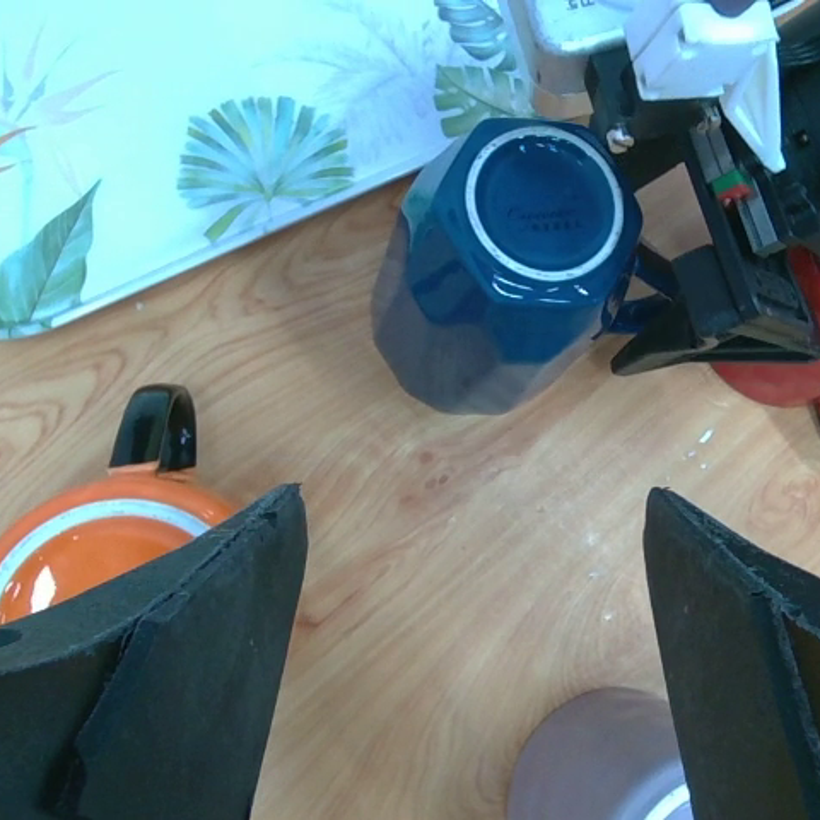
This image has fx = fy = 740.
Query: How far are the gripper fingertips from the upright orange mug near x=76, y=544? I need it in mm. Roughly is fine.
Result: 114mm
